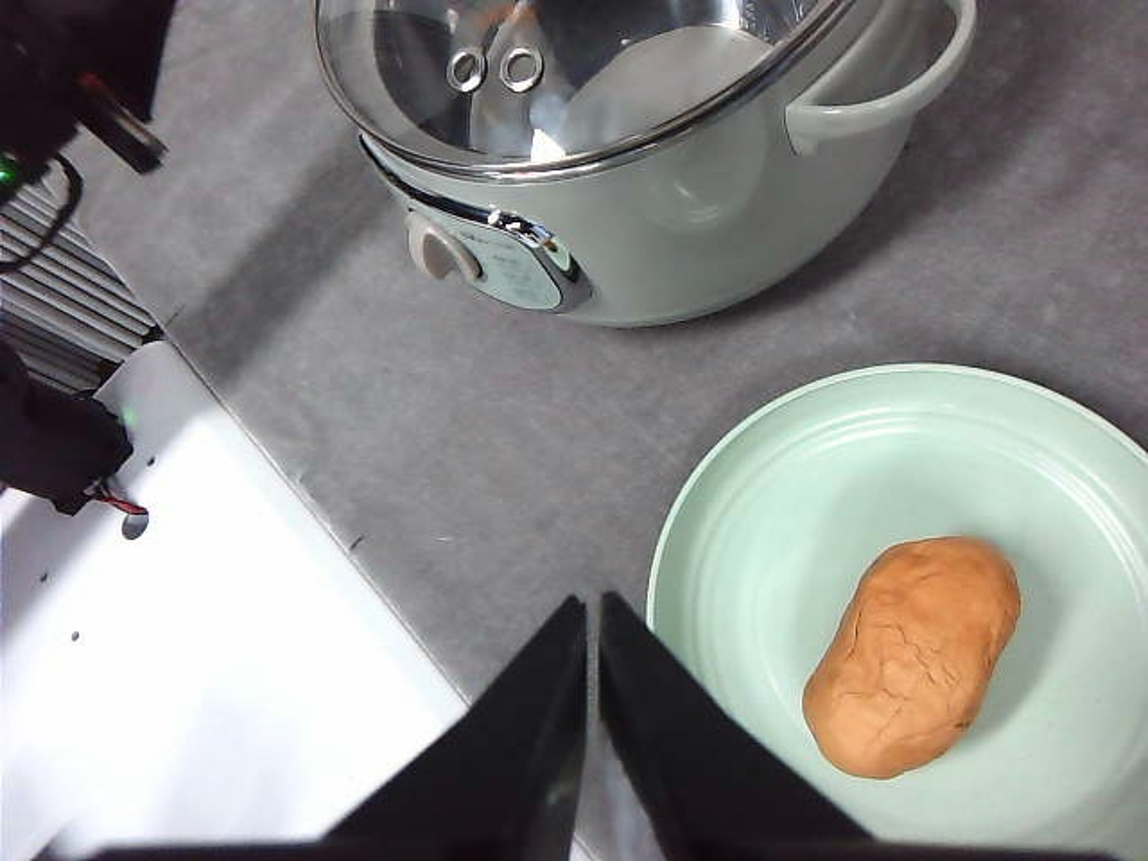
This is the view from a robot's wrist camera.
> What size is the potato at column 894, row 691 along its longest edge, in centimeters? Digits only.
9.0
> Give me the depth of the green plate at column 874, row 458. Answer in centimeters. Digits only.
33.8
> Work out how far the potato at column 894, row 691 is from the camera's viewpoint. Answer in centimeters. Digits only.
26.4
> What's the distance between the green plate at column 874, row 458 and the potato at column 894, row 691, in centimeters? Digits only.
10.6
